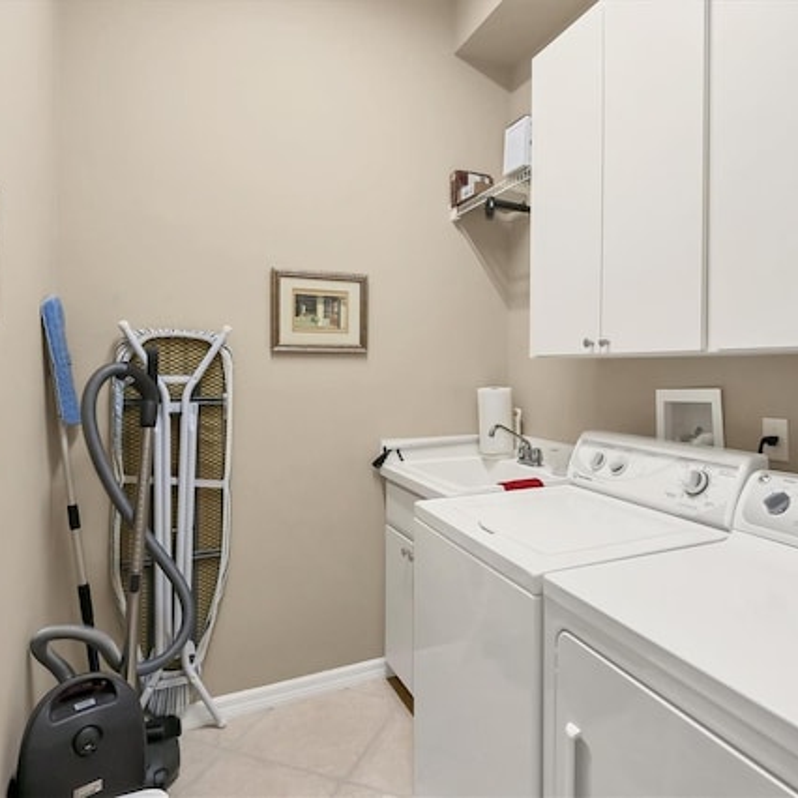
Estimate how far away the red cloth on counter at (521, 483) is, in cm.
181.7
